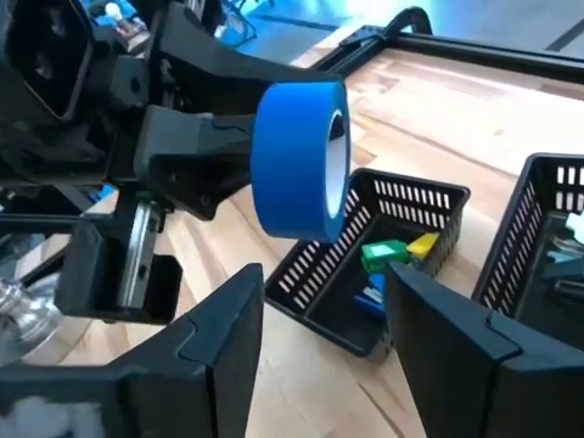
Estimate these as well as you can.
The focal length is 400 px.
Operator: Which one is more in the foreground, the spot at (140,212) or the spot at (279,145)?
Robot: The spot at (279,145).
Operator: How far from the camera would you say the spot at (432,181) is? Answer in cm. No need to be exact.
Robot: 32 centimeters.
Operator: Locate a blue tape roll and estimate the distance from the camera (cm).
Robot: (299,158), 13 centimeters
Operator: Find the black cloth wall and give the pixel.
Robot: No black cloth wall in this image.
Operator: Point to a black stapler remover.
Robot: Not in this picture.
